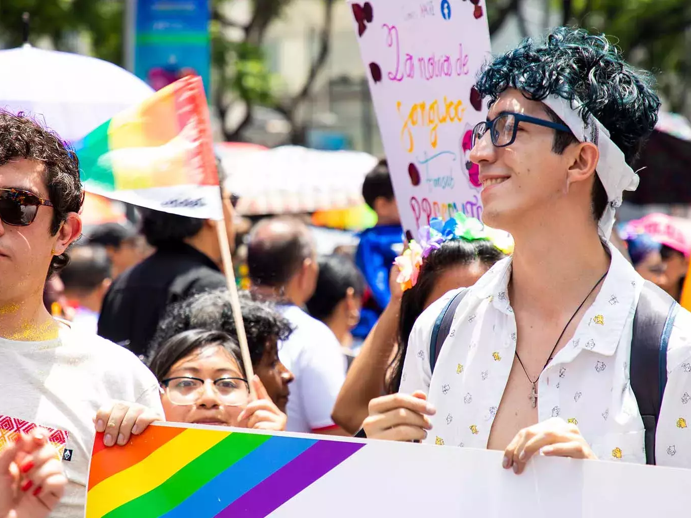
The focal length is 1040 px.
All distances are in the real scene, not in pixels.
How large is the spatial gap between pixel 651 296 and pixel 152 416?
107 centimetres

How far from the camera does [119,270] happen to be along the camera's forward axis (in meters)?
7.95

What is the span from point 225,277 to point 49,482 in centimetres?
248

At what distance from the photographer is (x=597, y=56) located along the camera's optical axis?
226cm

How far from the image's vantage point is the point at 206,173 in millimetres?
3058

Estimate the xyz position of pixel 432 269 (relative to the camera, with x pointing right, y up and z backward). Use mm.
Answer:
(263, -33, -3161)

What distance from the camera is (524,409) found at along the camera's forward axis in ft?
7.17

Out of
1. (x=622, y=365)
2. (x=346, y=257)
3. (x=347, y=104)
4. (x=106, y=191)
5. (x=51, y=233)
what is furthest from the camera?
(x=347, y=104)

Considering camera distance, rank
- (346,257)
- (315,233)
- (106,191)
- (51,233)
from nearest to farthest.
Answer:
(51,233) → (106,191) → (346,257) → (315,233)

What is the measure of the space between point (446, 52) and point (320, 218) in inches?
387

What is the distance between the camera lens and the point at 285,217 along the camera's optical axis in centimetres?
586

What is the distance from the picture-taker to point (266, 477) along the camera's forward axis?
2.10 m

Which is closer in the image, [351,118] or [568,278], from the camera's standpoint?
[568,278]

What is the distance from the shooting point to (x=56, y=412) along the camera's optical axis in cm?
225

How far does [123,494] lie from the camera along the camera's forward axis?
2.16 meters

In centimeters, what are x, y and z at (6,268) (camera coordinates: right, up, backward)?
(-76, -2, -233)

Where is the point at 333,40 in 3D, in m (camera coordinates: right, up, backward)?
(-0.42, 7.56, -35.93)

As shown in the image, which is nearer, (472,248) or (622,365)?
(622,365)

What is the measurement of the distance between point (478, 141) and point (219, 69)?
15.2m

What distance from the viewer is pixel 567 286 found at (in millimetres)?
2240

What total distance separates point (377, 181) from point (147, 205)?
84.6 inches

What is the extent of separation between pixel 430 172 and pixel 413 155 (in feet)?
0.34
